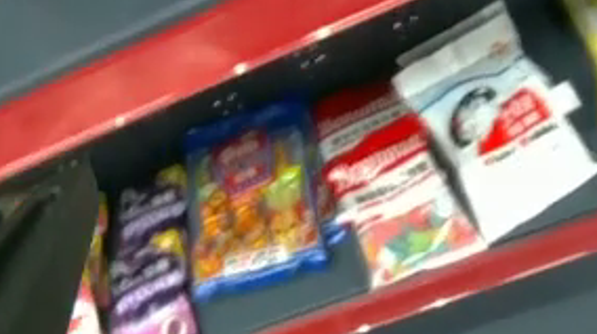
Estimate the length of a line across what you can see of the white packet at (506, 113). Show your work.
Physical size ≈ 14.8 cm
Edges: (441, 152), (559, 84)
Size in the image = sqrt((559 - 441)^2 + (152 - 84)^2) = 136 px
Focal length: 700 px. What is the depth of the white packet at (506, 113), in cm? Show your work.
Depth = focal length * physical size / size in the image = 700 * 14.8 / 136 = 76.2 cm
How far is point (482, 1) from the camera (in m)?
0.813
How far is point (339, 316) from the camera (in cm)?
74.6
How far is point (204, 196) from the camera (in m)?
0.826
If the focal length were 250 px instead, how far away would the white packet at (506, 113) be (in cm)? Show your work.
Depth = focal length * physical size / size in the image = 250 * 14.8 / 136 = 27.2 cm
